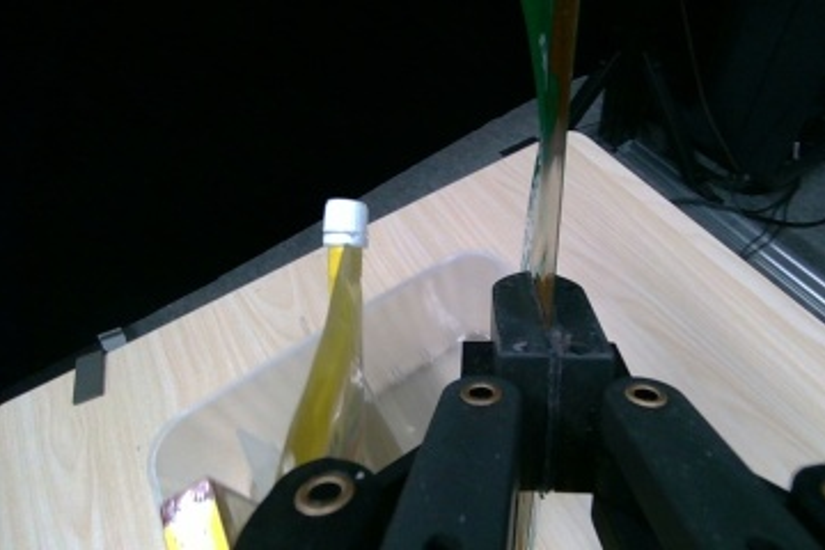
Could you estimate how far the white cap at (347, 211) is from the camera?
23 cm
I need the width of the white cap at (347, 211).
2 cm
